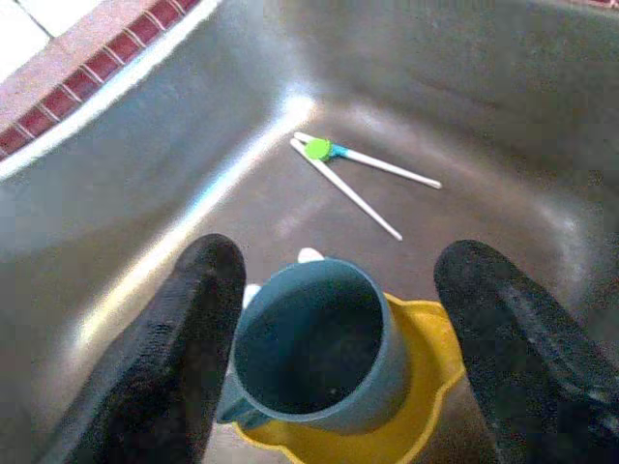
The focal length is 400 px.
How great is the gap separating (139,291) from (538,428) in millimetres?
332

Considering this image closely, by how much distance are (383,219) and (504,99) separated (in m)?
0.12

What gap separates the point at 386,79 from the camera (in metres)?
0.30

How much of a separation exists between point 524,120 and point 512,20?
63mm

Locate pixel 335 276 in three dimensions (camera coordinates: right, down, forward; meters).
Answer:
(0.013, 0.026, 0.213)

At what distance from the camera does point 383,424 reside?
207 millimetres

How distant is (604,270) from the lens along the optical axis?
9.31 inches

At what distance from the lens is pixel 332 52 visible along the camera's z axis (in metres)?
0.31

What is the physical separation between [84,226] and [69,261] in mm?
31

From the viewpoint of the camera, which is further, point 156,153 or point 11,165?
point 156,153

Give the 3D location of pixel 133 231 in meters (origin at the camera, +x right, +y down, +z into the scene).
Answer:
(-0.148, 0.002, 0.322)

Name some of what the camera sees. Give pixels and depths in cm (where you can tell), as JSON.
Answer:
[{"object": "cup", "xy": [311, 343], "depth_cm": 25.0}, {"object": "yellow dish", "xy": [430, 391]}]

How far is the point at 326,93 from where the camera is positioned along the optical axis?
1.141 ft

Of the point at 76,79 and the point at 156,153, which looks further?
the point at 156,153

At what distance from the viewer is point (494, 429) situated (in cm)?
7.5

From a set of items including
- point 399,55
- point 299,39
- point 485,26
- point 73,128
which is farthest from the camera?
point 299,39

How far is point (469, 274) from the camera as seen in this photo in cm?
8.7

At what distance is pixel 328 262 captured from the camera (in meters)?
0.20
